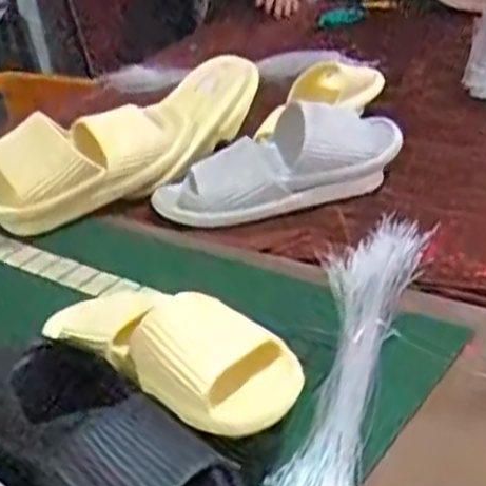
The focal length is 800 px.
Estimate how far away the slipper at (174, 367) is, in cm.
65.8
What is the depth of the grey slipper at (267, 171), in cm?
90.9
